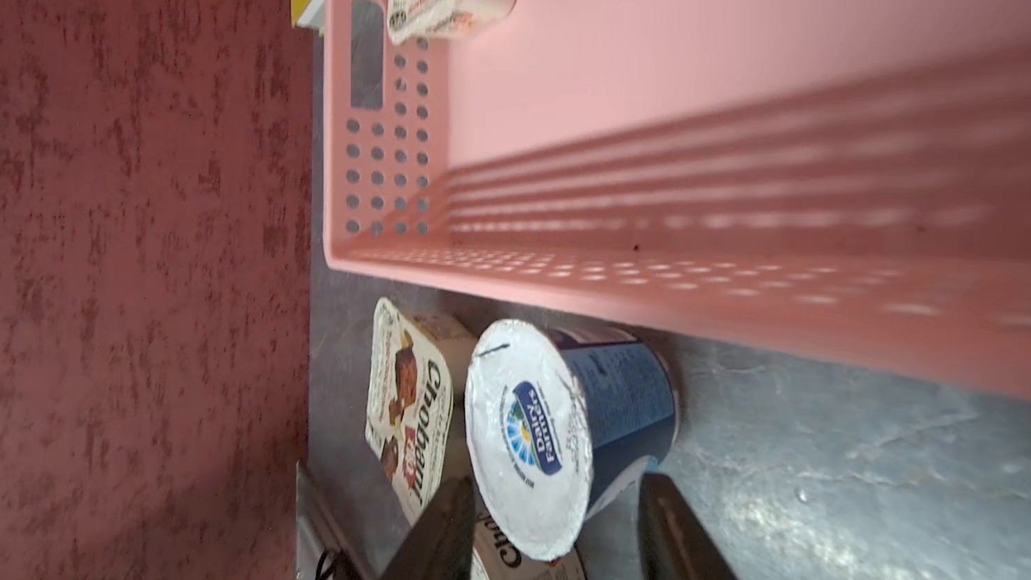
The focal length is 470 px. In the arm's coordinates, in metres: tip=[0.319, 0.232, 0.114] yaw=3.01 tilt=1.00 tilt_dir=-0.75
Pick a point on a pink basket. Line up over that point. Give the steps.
Pink basket: pixel (832, 112)
Going straight down, the gripper lands at: (785, 408)
Gap right in the picture ≈ 0.017 m
Gap up in the picture ≈ 0.090 m
Picture right, in the arm's axes = (cos(yaw), sin(yaw)) = (cos(3.01), sin(3.01)) = (-0.991, 0.131)
Picture up, in the arm's axes = (-sin(yaw), cos(yaw)) = (-0.131, -0.991)
Move = gap right * picture right + gap up * picture up = 0.017 * (-0.991, 0.131) + 0.090 * (-0.131, -0.991) = (-0.029, -0.087) m
New position = tip + move = (0.319, 0.232) + (-0.029, -0.087) = (0.290, 0.145) m
Distance to move = sqrt((-0.029)^2 + (-0.087)^2) = 0.092 m
Lined up before the move (within 0.02 m)? 0.092 >= 0.02, so no
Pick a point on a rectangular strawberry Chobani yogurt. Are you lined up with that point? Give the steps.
Rectangular strawberry Chobani yogurt: pixel (420, 346)
Going straight down, the gripper lands at: (785, 408)
Gap right in the picture ≈ -0.190 m
Gap up in the picture ≈ -0.002 m
Picture right, in the arm's axes = (cos(yaw), sin(yaw)) = (cos(3.01), sin(3.01)) = (-0.991, 0.131)
Picture up, in the arm's axes = (-sin(yaw), cos(yaw)) = (-0.131, -0.991)
Move = gap right * picture right + gap up * picture up = -0.190 * (-0.991, 0.131) + (-0.002) * (-0.131, -0.991) = (0.189, -0.023) m
New position = tip + move = (0.319, 0.232) + (0.189, -0.023) = (0.508, 0.209) m
Distance to move = sqrt(0.189^2 + (-0.023)^2) = 0.190 m
Lined up (within 0.02 m)? 0.190 >= 0.02, so no
